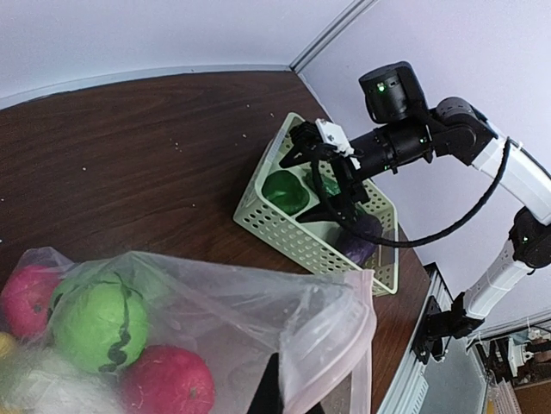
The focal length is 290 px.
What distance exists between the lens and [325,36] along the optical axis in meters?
0.677

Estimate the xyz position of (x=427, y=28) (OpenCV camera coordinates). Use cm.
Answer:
(35.0, -45.2, 54.1)

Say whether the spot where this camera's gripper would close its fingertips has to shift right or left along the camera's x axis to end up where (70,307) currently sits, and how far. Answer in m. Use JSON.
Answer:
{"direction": "left", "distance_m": 0.161}

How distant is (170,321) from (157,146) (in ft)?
0.842

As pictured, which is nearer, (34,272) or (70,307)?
(70,307)

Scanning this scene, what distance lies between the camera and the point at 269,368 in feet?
0.260

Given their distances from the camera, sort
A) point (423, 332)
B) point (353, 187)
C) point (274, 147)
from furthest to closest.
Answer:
point (423, 332)
point (274, 147)
point (353, 187)

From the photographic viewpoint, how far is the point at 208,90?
0.491 metres

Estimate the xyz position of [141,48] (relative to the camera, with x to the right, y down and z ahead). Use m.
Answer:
(-0.230, -0.272, 0.381)

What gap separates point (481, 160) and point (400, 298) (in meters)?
0.395

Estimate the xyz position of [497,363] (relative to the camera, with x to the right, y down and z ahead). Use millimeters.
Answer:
(1030, 706, 1004)

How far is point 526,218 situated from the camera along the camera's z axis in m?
0.359

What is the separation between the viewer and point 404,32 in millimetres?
579

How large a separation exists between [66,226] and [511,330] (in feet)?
3.523

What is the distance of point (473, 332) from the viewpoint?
0.757m

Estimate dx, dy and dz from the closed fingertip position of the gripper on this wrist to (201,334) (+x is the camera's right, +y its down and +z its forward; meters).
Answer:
(-0.068, 0.044, 0.126)

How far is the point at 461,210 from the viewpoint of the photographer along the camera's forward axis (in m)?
0.669

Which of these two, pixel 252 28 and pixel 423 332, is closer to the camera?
pixel 252 28

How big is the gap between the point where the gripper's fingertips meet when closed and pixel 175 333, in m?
0.162

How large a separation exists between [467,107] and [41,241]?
0.520m

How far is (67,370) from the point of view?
0.164 m

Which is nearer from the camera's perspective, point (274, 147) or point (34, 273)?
point (34, 273)

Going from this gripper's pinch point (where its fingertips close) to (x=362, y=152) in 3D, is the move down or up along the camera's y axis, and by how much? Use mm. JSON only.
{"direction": "up", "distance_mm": 133}

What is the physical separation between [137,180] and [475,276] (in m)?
0.868

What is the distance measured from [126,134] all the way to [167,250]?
0.570 ft

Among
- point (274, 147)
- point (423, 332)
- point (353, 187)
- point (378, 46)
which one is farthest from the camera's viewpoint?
point (378, 46)

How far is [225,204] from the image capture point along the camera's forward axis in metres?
0.413
